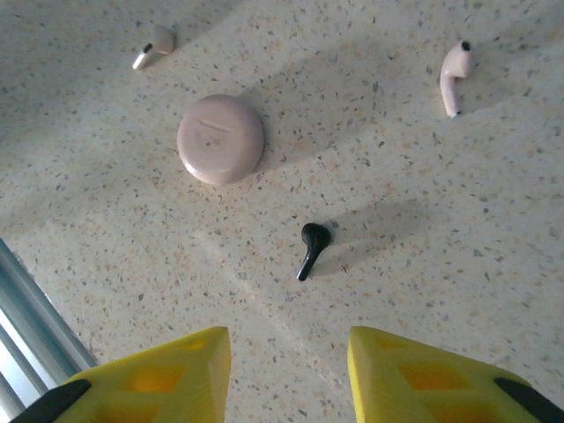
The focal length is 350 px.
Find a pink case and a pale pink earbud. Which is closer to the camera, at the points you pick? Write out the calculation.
Pink case: at (219, 139), depth ≈ 18.2 cm
Pale pink earbud: at (454, 76), depth ≈ 16.0 cm
Comparison: 16.0 < 18.2
Closer: pale pink earbud
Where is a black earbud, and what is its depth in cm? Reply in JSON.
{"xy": [311, 247], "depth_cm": 18.1}
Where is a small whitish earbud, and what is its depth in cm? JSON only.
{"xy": [154, 44], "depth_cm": 20.0}
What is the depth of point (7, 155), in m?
0.257
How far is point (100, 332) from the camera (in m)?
0.238
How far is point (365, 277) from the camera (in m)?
0.184
